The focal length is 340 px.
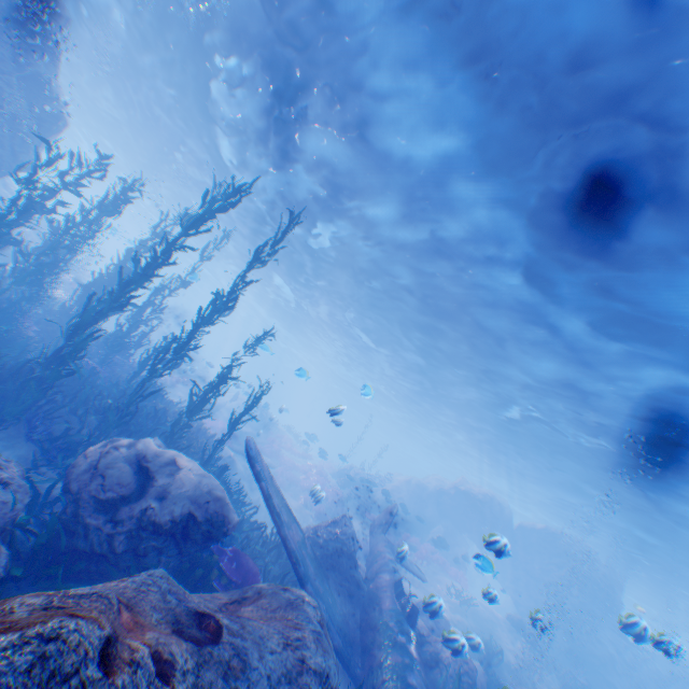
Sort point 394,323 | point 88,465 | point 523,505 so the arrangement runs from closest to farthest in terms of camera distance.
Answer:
1. point 88,465
2. point 394,323
3. point 523,505

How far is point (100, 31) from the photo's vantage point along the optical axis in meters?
17.2

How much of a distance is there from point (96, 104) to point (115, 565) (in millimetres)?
32532

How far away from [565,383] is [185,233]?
17080mm

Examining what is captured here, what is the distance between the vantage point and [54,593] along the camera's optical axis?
7.28 ft

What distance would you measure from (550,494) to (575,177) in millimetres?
32609

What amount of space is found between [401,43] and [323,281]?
16913 millimetres

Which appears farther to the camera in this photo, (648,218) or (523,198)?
(523,198)

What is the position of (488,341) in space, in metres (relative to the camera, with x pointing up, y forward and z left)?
(0.14, 17.69, -7.38)

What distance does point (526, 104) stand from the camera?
26.9 ft

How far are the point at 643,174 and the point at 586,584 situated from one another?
1149 inches

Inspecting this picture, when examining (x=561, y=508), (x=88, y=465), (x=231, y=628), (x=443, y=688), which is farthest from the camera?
(x=561, y=508)

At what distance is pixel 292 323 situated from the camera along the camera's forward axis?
42.8 metres

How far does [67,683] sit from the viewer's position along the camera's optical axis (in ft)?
5.33

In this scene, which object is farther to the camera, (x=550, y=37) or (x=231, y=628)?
(x=550, y=37)

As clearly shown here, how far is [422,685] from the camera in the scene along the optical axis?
283 inches

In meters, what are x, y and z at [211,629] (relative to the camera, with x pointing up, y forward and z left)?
(-2.75, 3.33, 1.28)

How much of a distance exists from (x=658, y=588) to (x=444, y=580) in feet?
102

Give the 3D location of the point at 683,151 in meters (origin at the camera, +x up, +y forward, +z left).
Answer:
(3.99, 7.11, -6.99)

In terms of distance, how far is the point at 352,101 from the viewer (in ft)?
36.7

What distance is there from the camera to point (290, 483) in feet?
81.3

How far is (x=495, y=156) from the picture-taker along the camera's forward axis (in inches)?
381

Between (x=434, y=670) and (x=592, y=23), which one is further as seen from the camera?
(x=434, y=670)
